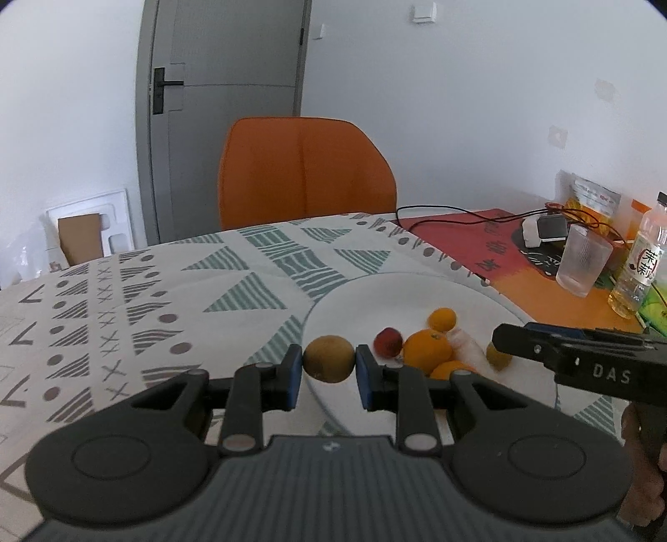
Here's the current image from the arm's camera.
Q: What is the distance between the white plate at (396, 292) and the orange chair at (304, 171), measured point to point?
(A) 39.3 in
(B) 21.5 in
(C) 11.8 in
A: B
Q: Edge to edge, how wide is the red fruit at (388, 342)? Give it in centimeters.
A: 2.3 cm
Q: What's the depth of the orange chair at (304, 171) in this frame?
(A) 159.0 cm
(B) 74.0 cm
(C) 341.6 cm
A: B
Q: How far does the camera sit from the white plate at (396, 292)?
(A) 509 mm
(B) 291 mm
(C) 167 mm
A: B
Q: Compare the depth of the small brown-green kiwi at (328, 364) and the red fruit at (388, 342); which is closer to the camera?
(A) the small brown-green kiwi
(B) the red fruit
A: A
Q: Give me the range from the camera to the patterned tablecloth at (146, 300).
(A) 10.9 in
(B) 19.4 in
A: A
